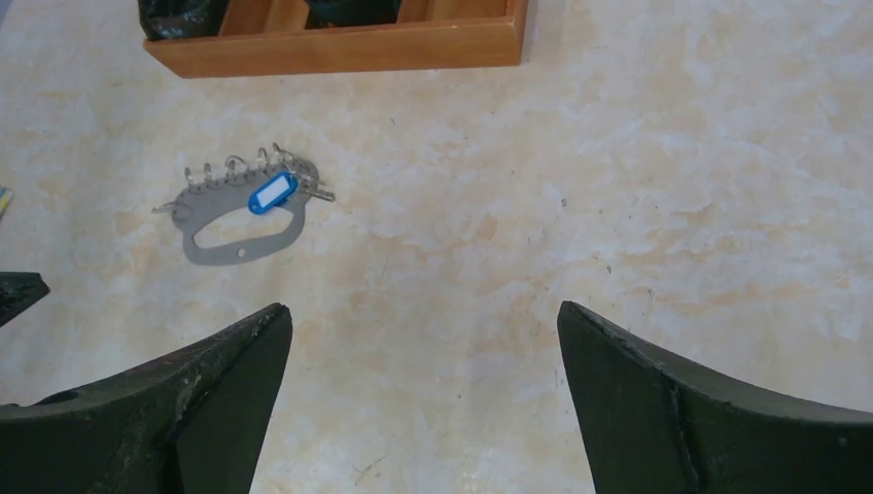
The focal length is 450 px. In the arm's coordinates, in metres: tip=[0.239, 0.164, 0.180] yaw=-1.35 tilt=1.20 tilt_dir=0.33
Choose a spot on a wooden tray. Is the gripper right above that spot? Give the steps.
Wooden tray: pixel (450, 33)
Spot straight below the gripper: (497, 354)
Error right in the image ≈ -0.017 m
Error up in the image ≈ 0.230 m
Image right, in the arm's axes = (cos(yaw), sin(yaw)) = (cos(-1.35), sin(-1.35)) = (0.219, -0.976)
Image up, in the arm's axes = (-sin(yaw), cos(yaw)) = (0.976, 0.219)
Move = error right * image right + error up * image up = -0.017 * (0.219, -0.976) + 0.230 * (0.976, 0.219) = (0.221, 0.067) m
Goal = tip + move = (0.239, 0.164) + (0.221, 0.067) = (0.460, 0.231) m
Length of the move = sqrt(0.221^2 + 0.067^2) = 0.231 m
Lined up (within 0.02 m)? 0.231 >= 0.02, so no
